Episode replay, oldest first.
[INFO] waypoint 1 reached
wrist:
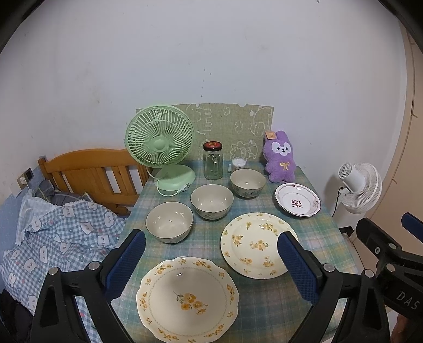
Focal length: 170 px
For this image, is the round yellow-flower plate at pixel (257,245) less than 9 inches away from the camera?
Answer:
no
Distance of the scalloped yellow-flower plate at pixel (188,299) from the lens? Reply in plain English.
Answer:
The scalloped yellow-flower plate at pixel (188,299) is at a depth of 11.0 inches.
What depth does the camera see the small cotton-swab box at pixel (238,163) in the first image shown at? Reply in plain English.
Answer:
The image puts the small cotton-swab box at pixel (238,163) in the first image shown at a depth of 25.3 inches.
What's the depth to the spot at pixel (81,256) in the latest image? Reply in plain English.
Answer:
Seen from the camera, the spot at pixel (81,256) in the latest image lies at a depth of 19.3 inches.
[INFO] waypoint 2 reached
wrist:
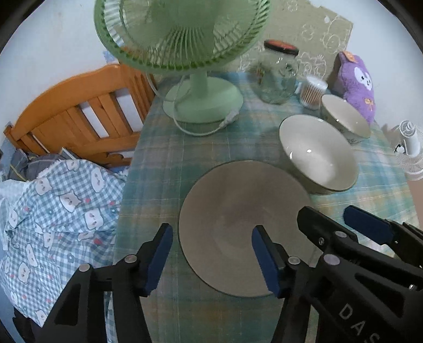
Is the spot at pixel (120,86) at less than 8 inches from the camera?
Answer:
no
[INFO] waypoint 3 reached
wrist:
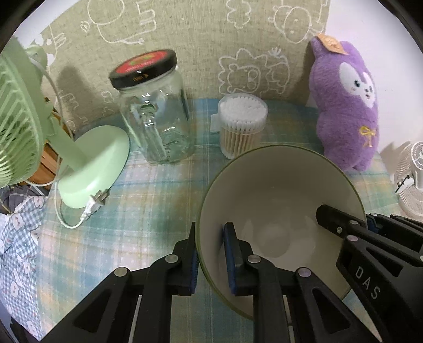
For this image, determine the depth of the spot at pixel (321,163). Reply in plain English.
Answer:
The camera sees the spot at pixel (321,163) at a depth of 4.6 inches.
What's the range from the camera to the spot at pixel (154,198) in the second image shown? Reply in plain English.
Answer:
The image puts the spot at pixel (154,198) in the second image shown at a depth of 8.8 inches.
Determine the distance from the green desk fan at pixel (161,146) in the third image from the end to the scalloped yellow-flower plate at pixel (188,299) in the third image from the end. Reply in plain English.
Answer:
Going straight from the green desk fan at pixel (161,146) in the third image from the end to the scalloped yellow-flower plate at pixel (188,299) in the third image from the end covers 16.2 inches.
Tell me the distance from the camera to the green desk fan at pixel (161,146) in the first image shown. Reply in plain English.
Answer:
In camera coordinates, the green desk fan at pixel (161,146) in the first image shown has a depth of 18.6 inches.
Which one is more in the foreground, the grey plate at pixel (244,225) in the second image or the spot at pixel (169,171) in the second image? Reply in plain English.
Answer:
Looking at the grey plate at pixel (244,225) in the second image and the spot at pixel (169,171) in the second image, the camera sits closer to the grey plate at pixel (244,225) in the second image.
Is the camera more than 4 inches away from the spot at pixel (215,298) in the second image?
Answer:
yes
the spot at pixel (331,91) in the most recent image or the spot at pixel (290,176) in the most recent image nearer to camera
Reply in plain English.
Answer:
Of the spot at pixel (331,91) in the most recent image and the spot at pixel (290,176) in the most recent image, the shallower in depth is the spot at pixel (290,176) in the most recent image.
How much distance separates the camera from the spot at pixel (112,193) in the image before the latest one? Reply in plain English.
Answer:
From where the picture was taken, the spot at pixel (112,193) in the image before the latest one is about 19.7 inches away.
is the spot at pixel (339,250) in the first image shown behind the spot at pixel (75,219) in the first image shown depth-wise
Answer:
no
